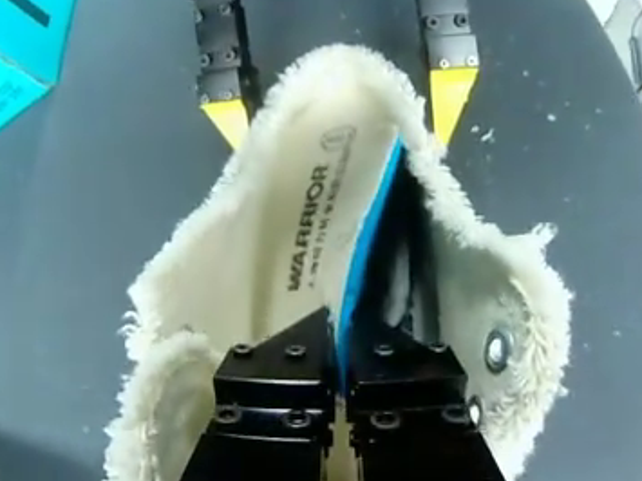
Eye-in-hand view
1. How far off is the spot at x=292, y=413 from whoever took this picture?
approx. 0.075 meters
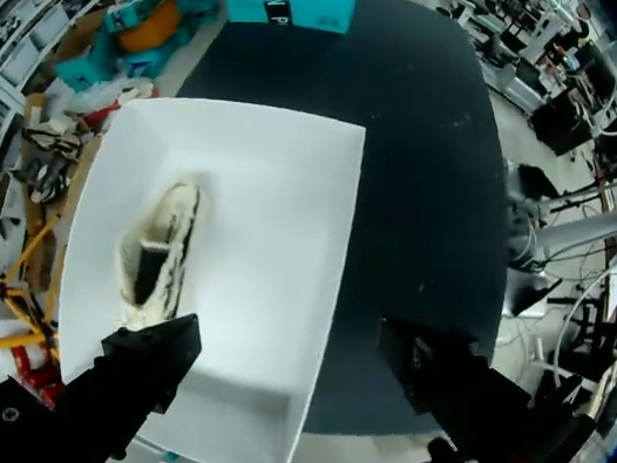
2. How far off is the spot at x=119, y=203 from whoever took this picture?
approx. 0.268 meters
